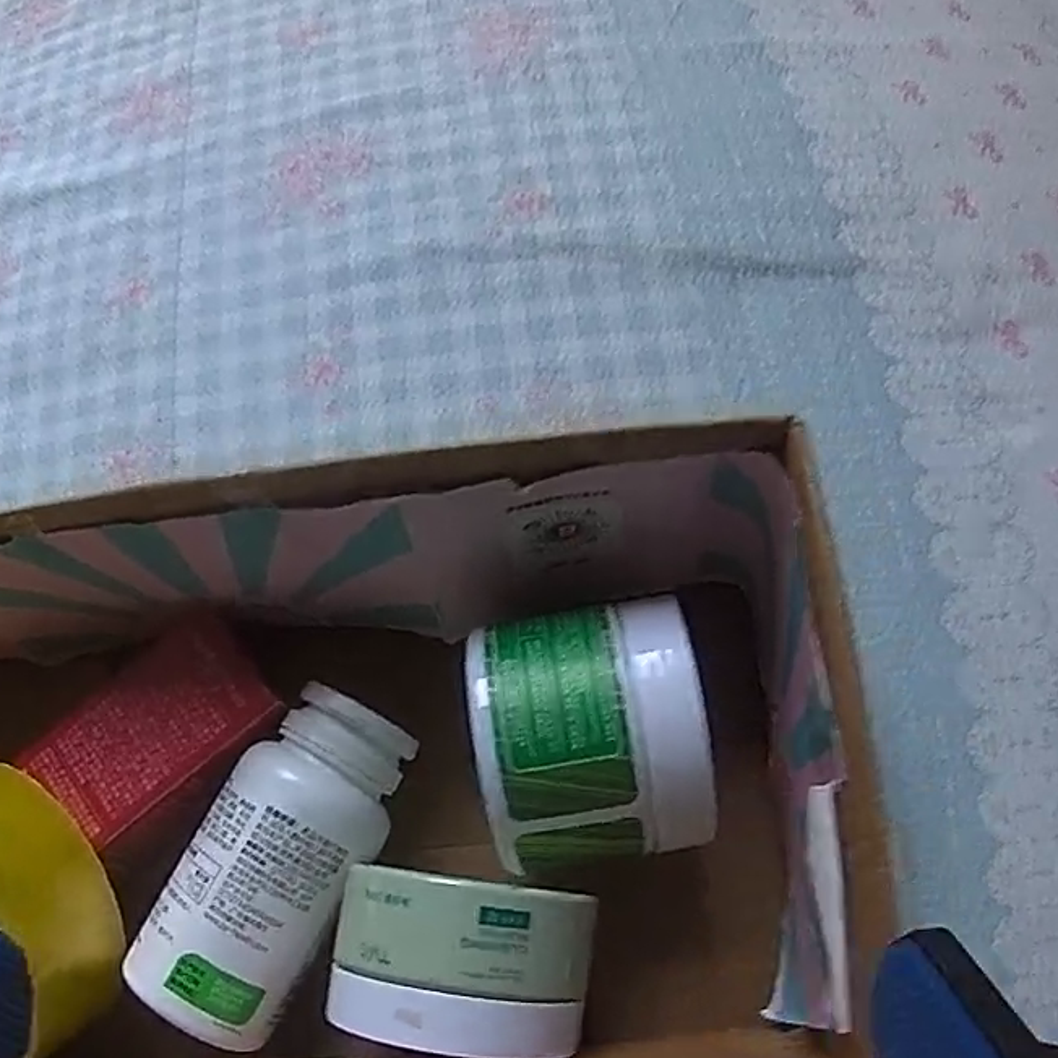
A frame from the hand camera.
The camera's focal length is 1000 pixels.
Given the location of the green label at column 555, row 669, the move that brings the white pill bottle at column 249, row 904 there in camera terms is 8.1cm to the right, 6.5cm up and 2.3cm back.
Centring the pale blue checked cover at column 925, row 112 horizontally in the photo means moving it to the left.
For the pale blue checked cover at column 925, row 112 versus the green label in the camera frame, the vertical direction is up.
